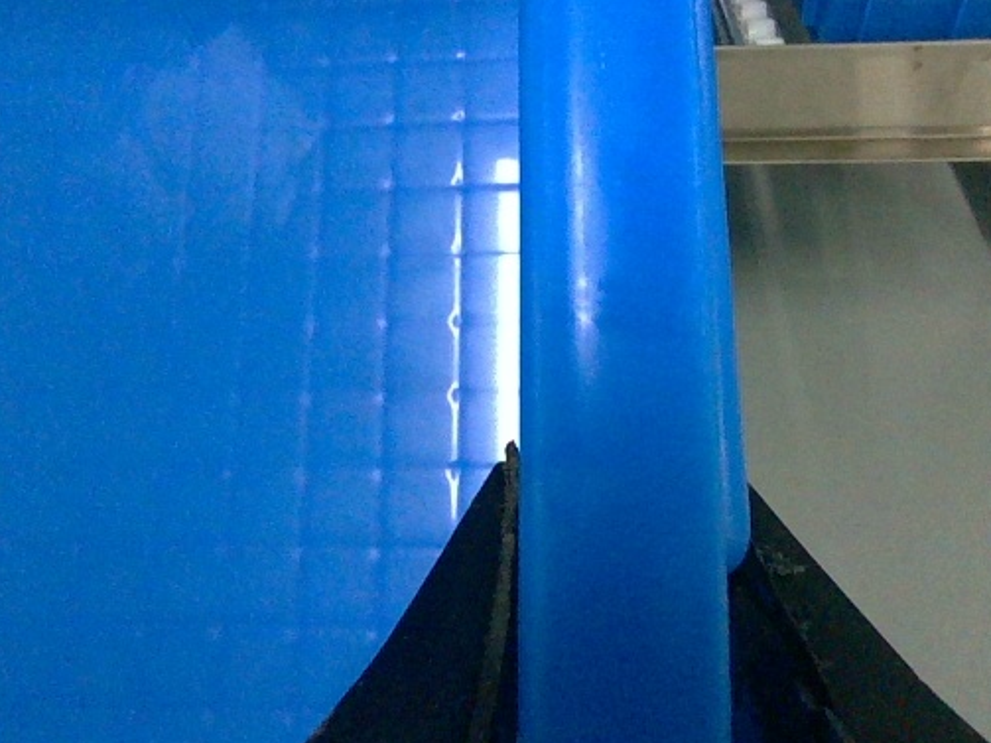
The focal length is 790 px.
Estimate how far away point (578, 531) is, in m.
0.064
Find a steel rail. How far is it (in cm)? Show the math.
Position in the image: (928, 97)
Edges: (930, 43), (932, 161)
Apparent span = √((932 − 930)² + (161 − 43)²) = 118 px
True span ≈ 9.6 cm
Distance from the camera = focal length × true span / apparent span = 790 × 9.6 / 118 = 64.3 cm
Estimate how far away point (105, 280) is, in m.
0.240
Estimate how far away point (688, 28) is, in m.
0.074
